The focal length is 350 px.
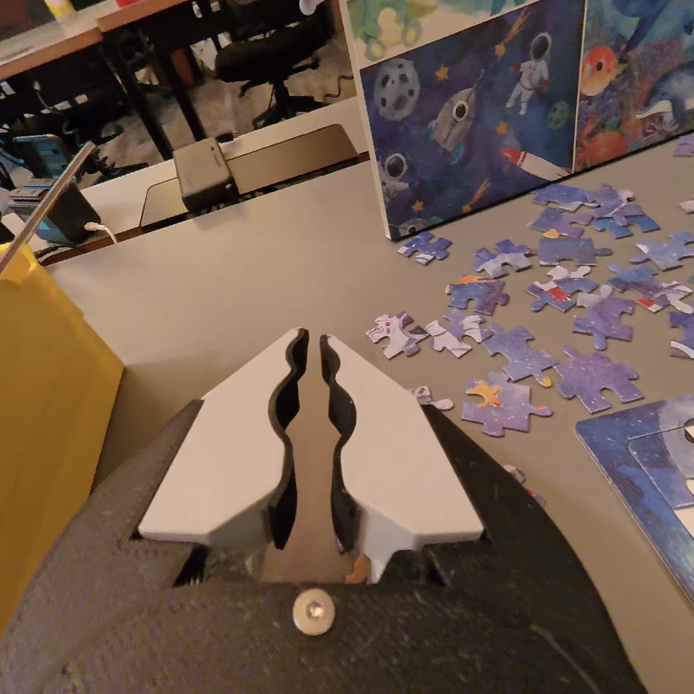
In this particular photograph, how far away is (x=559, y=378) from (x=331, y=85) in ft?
9.912

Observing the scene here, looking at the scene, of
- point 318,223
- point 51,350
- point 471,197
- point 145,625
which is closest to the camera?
point 145,625

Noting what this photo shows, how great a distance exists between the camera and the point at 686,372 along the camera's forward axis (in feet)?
0.623

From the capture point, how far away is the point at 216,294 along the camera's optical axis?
11.54 inches

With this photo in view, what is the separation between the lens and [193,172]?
399 millimetres

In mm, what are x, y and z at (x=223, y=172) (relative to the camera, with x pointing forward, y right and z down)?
(385, -135, -186)

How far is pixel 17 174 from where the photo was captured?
2099 millimetres

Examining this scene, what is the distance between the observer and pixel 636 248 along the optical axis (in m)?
0.247

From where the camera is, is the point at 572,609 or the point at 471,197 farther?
the point at 471,197

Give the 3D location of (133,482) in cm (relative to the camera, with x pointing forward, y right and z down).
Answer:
(6.8, -4.4, 2.8)

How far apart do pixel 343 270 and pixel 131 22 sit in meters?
1.556

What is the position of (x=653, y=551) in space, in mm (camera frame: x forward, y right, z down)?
(145, 121, 82)

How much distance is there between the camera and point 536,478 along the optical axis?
16.9 centimetres

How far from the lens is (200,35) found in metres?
1.335

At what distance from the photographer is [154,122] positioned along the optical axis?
5.321ft

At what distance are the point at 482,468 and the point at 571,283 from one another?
8.08 inches

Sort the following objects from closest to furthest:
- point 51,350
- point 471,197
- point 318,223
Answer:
point 51,350 < point 471,197 < point 318,223

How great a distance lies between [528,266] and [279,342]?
201 millimetres

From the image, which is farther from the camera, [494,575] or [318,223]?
[318,223]

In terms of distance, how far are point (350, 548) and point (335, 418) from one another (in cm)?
8.1

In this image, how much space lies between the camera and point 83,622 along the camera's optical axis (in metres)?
0.046

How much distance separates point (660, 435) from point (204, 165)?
45.9 centimetres
